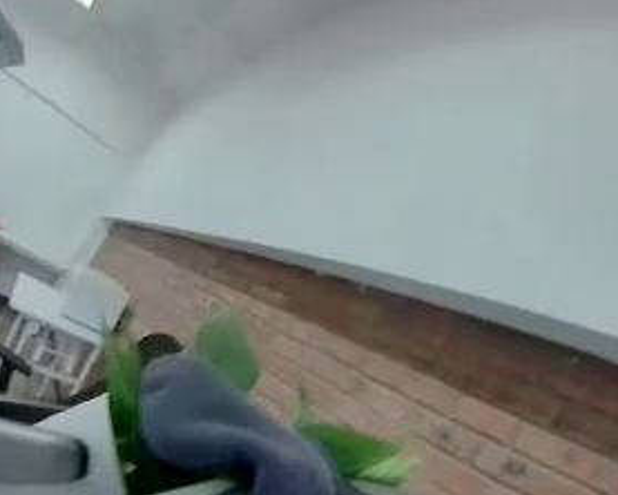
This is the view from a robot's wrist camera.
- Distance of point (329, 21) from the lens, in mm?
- Its depth is about 1542 millimetres.
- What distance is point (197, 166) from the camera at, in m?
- That's 1.622 metres.
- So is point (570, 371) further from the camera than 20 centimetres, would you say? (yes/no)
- Yes.
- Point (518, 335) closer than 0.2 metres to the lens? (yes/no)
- No.
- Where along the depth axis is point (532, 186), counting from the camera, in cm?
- I'd estimate 54.1 centimetres.
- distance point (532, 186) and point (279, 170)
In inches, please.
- Roughly 29.7 inches in a straight line.
